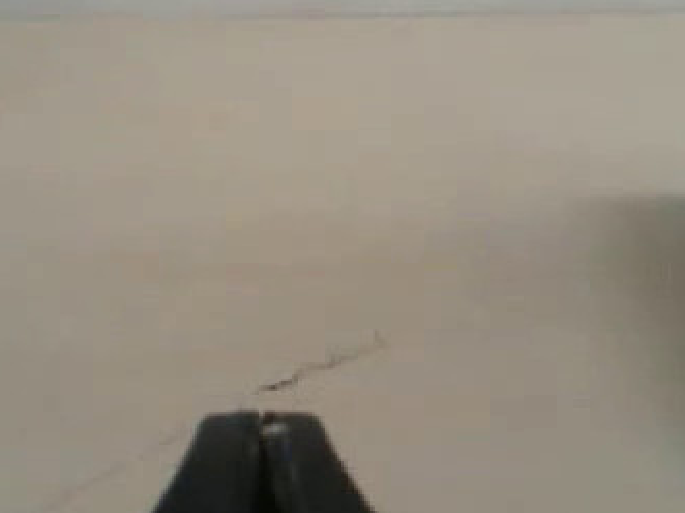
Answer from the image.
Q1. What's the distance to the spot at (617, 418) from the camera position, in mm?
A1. Approximately 378 mm.

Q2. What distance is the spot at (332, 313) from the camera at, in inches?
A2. About 16.6 in.

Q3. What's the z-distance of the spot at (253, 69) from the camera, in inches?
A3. I'd say 23.9 in.

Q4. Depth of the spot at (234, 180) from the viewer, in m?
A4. Depth: 0.503 m.

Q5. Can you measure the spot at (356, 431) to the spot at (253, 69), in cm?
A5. ~30.2 cm

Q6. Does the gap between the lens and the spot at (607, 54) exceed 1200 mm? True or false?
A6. false

